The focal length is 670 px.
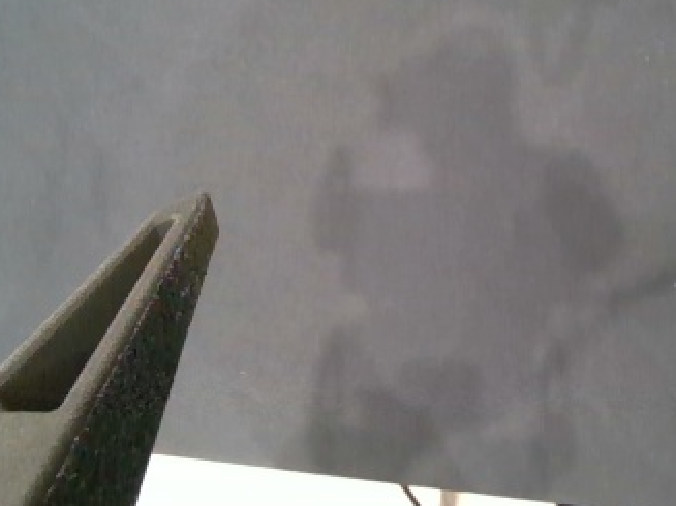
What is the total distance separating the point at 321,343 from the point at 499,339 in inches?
3.46

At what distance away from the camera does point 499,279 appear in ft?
1.03

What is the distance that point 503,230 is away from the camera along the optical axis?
1.003ft

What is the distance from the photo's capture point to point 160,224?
0.388ft

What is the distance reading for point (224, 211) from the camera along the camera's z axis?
12.86 inches

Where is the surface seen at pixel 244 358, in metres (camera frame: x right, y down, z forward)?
(-0.046, 0.053, 0.348)

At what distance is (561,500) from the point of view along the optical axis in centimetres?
34.0

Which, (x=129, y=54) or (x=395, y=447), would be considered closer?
(x=129, y=54)

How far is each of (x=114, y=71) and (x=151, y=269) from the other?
0.772 feet

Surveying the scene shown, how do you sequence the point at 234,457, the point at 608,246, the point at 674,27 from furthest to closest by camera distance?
the point at 234,457 > the point at 608,246 > the point at 674,27

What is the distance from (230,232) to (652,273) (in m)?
0.20

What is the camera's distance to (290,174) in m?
0.32

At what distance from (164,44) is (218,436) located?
0.651ft

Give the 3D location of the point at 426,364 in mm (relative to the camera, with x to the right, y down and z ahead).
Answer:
(45, 55, 331)

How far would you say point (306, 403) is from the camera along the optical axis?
34.9cm

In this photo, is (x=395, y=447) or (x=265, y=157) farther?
(x=395, y=447)

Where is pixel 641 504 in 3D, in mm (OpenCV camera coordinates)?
(158, 131, 333)

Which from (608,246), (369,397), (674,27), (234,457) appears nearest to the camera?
(674,27)

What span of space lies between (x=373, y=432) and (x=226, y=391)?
0.08 m

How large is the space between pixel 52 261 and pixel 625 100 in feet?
0.93

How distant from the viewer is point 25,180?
33.9 cm

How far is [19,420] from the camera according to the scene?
80 millimetres

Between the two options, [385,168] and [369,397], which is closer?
[385,168]
